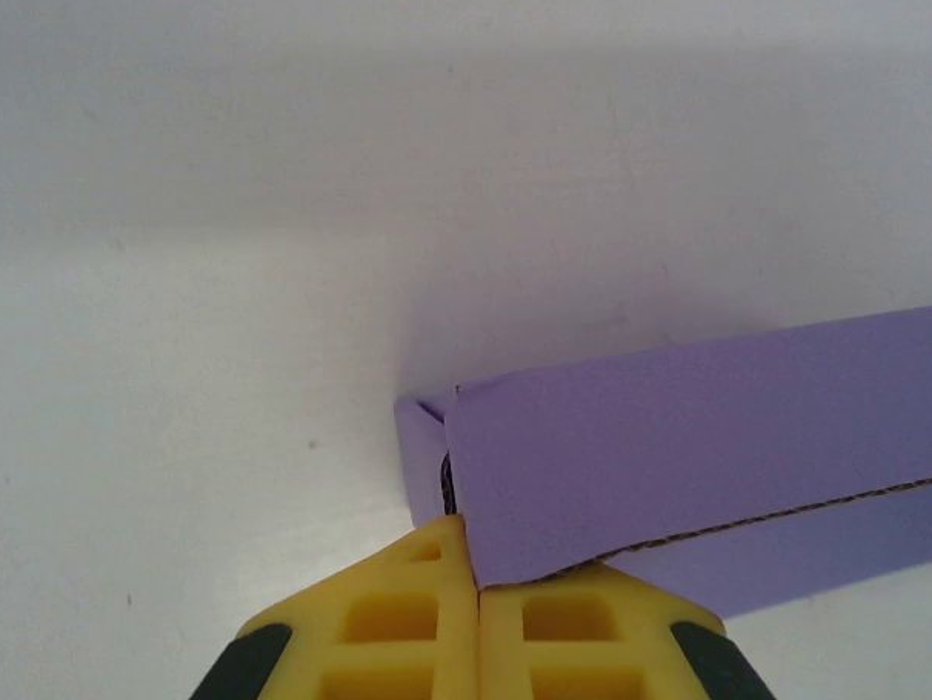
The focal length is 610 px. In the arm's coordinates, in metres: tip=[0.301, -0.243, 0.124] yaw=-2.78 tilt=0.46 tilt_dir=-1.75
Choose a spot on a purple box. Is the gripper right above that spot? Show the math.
Purple box: pixel (639, 450)
Going straight down, the gripper lands at: (410, 418)
Error right in the image ≈ 0.020 m
Error up in the image ≈ 0.018 m, after correcting for the viewing angle (in raw pixels, the point is below the landing spot)
Image right, in the arm's axes = (cos(yaw), sin(yaw)) = (cos(-2.78), sin(-2.78)) = (-0.935, -0.354)
Image up, in the arm's axes = (-sin(yaw), cos(yaw)) = (0.354, -0.935)
Move = error right × image right + error up × image up = 0.020 × (-0.935, -0.354) + 0.018 × (0.354, -0.935) = (-0.012, -0.024) m
New position = tip + move = (0.301, -0.243) + (-0.012, -0.024) = (0.289, -0.267) m
Distance to move = √((-0.012)² + (-0.024)²) = 0.027 m
Lined up (within 0.02 m)? 0.027 ≥ 0.02, so no
